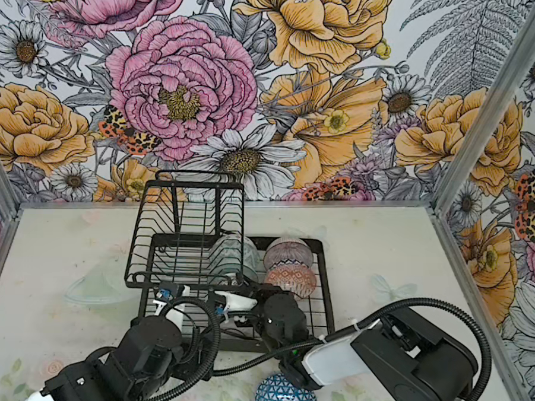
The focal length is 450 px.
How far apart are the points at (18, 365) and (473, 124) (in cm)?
117.8
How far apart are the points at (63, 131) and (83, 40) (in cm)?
24.2
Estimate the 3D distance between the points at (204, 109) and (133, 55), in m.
0.198
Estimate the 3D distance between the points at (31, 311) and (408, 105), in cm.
99.1
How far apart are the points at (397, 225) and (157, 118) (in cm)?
69.7
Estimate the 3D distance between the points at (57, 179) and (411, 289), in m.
0.943
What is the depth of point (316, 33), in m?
0.929
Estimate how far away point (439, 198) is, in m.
1.252
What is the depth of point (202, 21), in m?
0.905
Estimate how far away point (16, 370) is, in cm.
93.3
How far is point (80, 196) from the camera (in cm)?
125.9
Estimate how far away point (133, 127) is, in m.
1.093
